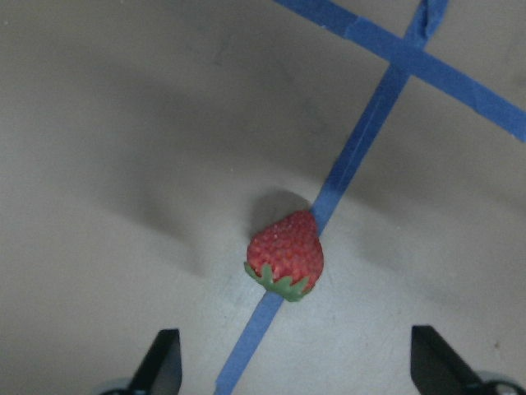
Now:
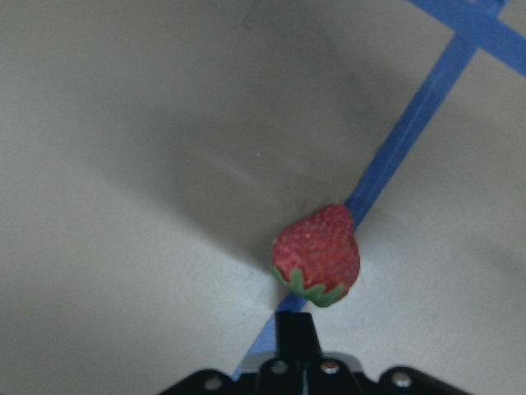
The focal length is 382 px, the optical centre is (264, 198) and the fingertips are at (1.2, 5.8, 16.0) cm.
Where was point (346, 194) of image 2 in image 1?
[310, 202]
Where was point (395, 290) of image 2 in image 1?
[361, 288]
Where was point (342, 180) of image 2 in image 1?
[306, 190]
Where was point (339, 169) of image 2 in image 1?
[302, 180]
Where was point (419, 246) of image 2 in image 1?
[378, 246]
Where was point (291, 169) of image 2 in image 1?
[261, 182]
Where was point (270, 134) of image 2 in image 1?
[241, 153]
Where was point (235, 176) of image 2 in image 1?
[212, 190]
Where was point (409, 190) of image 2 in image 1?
[364, 196]
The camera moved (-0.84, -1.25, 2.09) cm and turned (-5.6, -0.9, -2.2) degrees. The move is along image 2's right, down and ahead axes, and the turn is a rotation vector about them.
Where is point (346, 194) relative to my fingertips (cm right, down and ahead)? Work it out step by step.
In image 1: (310, 202)
Lens distortion: small
Without the rotation = (310, 202) rotated by (5.6, 0.9, 2.2) degrees = (317, 166)
Shift in x = 317 - 346 = -29 px
Pixels from centre = 317 - 264 = 53 px
Depth = (focal length * move right - pixels from centre * move ahead) / shift = (382 * (-0.84) - 53 * 2.09) / (-29) = (-320.88 - 110.77) / (-29) = -431.65 / (-29) = 14.9 cm
Right of the camera = (x - centre x) * depth / focal length = (346 - 264) * 14.9 / 382 = 3.2 cm
Down from the camera = (y - centre y) * depth / focal length = (194 - 198) * 14.9 / 382 = -0.2 cm
Offset = (right, down, depth) - fingertips = (3.2, -0.2, 14.9) - (1.2, 5.8, 16.0) = (2.0, -6.0, -1.1) cm
If I closed now, would that point be between the fingertips? no
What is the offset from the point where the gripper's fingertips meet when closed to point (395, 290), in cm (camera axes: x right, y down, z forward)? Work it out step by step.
In image 1: (361, 288)
Lens distortion: small
Without the rotation = (361, 288) rotated by (5.6, 0.9, 2.2) degrees = (363, 253)
Shift in y = 253 - 290 = -37 px
Pixels from centre = 253 - 198 = 55 px
Depth = (focal length * move down - pixels from centre * move ahead) / shift = (382 * (-1.25) - 55 * 2.09) / (-37) = (-477.5 - 114.95) / (-37) = -592.45 / (-37) = 16.0 cm
Right of the camera = (x - centre x) * depth / focal length = (395 - 264) * 16.0 / 382 = 5.5 cm
Down from the camera = (y - centre y) * depth / focal length = (290 - 198) * 16.0 / 382 = 3.9 cm
Offset = (right, down, depth) - fingertips = (5.5, 3.9, 16.0) - (1.2, 5.8, 16.0) = (4.3, -1.9, 0.0) cm
If I closed now, would that point be between the fingertips? no
